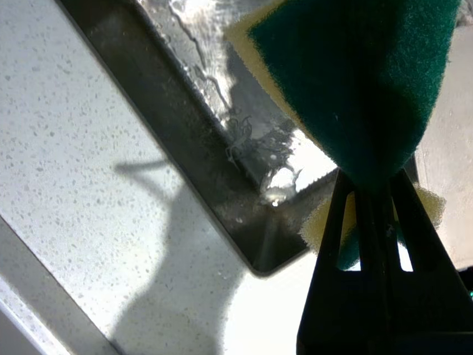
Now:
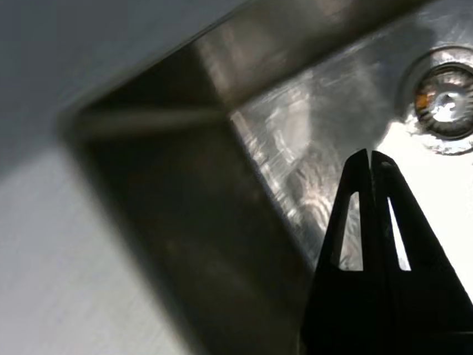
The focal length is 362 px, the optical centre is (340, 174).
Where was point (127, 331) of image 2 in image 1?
[59, 95]
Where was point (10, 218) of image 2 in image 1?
out of view
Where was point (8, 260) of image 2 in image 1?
out of view
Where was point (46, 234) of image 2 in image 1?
out of view
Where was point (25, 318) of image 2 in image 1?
out of view
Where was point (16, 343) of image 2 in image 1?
out of view
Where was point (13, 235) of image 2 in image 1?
out of view
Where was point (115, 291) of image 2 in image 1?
[46, 62]
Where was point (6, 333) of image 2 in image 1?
out of view
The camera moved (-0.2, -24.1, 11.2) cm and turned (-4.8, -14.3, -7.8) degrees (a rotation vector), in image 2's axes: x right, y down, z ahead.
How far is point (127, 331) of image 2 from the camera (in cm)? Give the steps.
Same point in image 1: (59, 95)
Lens distortion: small
Corrected for the turn = (59, 95) rotated by (4.8, 14.3, 7.8) degrees = (191, 48)
Disparity in y = 48 − 331 = -283 px
Pixels from centre = 48 − 174 = -126 px
Depth = (focal length × move down − pixels from centre × move ahead) / disparity = (362 × (-24.1) − (-126) × 11.2) / (-283) = (-8724.2 − (-1411.2)) / (-283) = -7313 / (-283) = 25.8 cm
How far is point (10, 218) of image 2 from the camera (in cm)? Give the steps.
Same point in image 1: out of view, so can't triangulate
Estimated depth ≈ 25.4 cm
